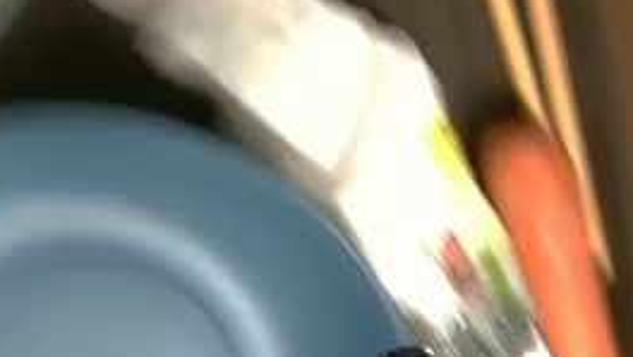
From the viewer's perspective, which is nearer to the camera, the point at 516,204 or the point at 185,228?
the point at 185,228

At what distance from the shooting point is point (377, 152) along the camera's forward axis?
0.25 metres

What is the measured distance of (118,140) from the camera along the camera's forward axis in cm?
20.5

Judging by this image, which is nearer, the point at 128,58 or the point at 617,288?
the point at 128,58

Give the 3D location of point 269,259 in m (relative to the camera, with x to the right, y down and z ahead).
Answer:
(-0.015, 0.025, 0.242)

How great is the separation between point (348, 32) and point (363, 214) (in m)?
0.06

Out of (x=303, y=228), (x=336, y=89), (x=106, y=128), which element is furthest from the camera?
(x=336, y=89)

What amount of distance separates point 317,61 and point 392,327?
8.2cm

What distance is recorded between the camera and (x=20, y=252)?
237 mm

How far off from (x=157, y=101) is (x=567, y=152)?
13.3 cm

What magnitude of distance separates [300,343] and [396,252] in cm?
4.3

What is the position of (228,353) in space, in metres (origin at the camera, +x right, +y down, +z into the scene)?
(-0.030, 0.057, 0.261)

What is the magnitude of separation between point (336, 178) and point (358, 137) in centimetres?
1.4

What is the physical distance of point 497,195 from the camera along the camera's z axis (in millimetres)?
266

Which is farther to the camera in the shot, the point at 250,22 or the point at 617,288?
the point at 617,288

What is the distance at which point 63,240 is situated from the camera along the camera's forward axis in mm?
239

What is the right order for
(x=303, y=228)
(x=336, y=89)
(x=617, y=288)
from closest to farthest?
1. (x=303, y=228)
2. (x=336, y=89)
3. (x=617, y=288)

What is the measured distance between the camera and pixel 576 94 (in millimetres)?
292

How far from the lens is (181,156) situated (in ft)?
0.69

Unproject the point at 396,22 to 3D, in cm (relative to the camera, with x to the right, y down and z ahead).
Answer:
(2.7, -5.4, 27.5)

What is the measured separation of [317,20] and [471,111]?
0.07m

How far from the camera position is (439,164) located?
0.26 metres

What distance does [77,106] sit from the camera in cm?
24.5
